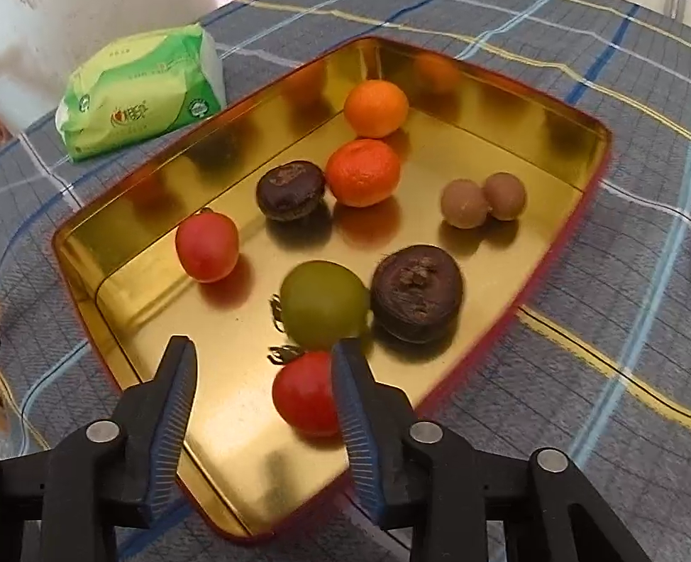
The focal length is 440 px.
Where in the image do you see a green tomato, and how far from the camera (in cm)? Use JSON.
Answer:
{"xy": [322, 303], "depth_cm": 16.6}

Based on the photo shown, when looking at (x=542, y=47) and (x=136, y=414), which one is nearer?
(x=136, y=414)

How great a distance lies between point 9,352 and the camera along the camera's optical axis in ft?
0.656

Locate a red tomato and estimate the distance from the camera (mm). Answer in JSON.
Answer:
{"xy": [303, 396], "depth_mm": 150}

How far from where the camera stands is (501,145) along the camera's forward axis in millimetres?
248

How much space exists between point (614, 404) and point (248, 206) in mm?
218

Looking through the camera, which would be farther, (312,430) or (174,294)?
(174,294)

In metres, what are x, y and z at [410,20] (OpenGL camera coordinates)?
(0.075, 0.252, -0.376)

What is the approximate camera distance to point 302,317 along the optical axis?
167 mm

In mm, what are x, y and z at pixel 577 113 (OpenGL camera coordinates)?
(124, 80, -191)

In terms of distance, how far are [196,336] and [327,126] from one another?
164 millimetres

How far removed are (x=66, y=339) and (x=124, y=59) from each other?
215mm

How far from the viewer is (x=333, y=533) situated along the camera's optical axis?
144 millimetres

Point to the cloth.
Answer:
(648,94)

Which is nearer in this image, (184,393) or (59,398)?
(184,393)

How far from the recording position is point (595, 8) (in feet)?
1.253

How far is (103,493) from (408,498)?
5.2cm

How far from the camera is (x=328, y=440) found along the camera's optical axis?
0.551 feet

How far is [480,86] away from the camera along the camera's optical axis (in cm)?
22.7

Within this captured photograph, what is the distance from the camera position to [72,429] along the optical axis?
0.563ft
